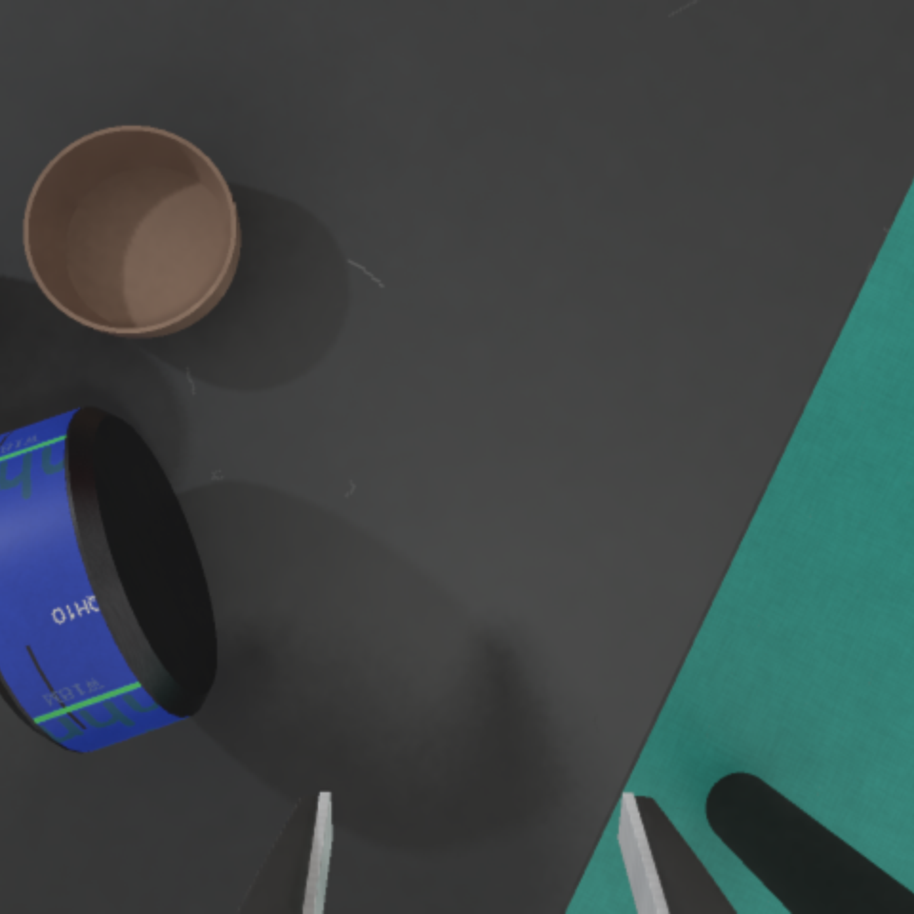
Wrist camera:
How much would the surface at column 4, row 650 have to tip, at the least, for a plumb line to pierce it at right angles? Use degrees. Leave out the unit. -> 17
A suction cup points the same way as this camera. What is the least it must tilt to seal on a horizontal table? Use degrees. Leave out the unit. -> 5
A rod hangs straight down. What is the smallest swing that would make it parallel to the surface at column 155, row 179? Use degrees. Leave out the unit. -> 90
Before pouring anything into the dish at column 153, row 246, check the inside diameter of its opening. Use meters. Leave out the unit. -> 0.059
